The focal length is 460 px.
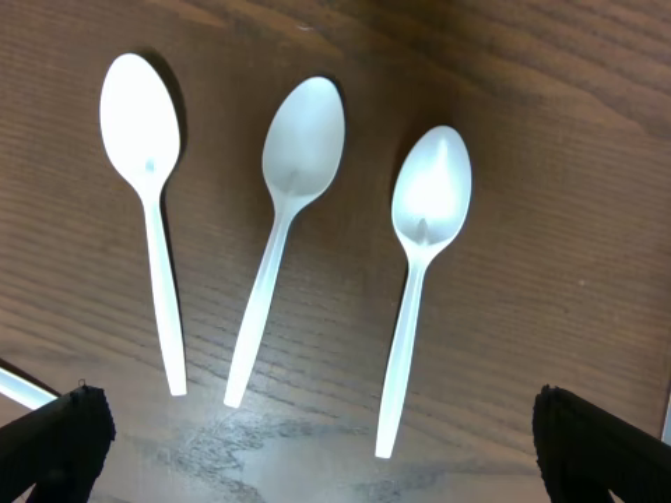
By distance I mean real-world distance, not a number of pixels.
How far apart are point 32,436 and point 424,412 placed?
19.9cm

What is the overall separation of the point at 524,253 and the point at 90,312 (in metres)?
0.23

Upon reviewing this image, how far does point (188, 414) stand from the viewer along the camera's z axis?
0.754 ft

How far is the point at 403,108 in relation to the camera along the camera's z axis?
233 millimetres

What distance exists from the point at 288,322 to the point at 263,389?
0.121ft

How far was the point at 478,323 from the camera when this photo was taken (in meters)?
0.24

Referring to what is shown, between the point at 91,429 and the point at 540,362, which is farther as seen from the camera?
the point at 540,362

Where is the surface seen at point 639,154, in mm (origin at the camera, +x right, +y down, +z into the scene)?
(158, -51, 241)

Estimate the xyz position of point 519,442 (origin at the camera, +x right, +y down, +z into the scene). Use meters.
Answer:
(0.096, 0.100, 0.240)

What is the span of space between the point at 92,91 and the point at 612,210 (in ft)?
0.90

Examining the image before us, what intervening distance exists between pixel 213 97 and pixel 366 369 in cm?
16.0

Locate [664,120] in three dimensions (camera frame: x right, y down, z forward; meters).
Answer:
(0.171, -0.068, 0.241)

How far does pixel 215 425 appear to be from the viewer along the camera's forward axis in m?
0.23

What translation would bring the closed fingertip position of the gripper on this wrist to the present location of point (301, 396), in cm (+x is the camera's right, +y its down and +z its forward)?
(-1.3, 4.1, 13.8)

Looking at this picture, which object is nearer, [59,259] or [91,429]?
[91,429]

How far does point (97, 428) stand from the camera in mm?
90

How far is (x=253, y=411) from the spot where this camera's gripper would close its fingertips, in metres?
0.15

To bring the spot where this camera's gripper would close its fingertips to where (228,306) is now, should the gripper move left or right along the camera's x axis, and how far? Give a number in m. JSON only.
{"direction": "left", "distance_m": 0.050}

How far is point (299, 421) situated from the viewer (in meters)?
0.23

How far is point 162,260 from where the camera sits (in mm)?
226

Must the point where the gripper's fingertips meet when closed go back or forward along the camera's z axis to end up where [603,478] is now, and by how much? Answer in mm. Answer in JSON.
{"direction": "back", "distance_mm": 19}

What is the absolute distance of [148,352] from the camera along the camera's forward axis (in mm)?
228

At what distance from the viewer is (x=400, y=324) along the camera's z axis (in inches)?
9.25

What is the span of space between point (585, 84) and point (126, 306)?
0.26 m

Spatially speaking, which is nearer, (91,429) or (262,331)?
(91,429)
